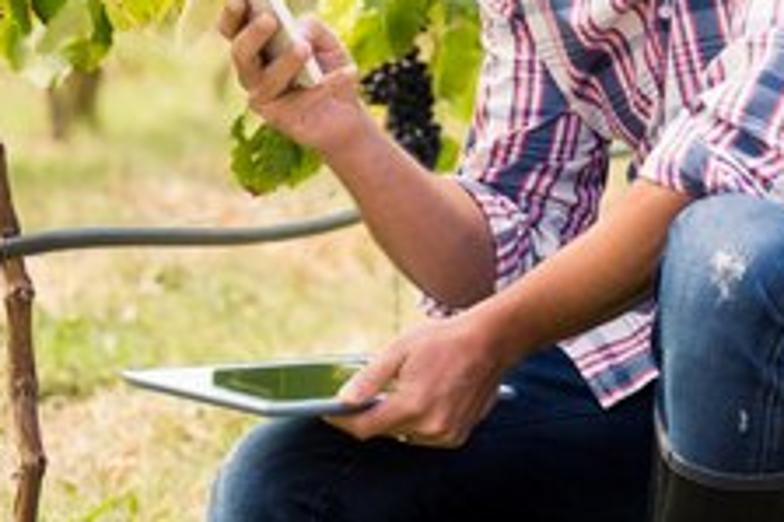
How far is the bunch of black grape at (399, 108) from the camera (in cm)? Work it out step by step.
Edges: (384, 61), (437, 167)
Real size ≈ 16.5 cm
Size in the image = √((437 − 384)² + (167 − 61)²) = 119 px
Focal length ≈ 3030 px
Depth = focal length × real size ÷ size in the image = 3030 × 16.5 ÷ 119 = 420.1 cm
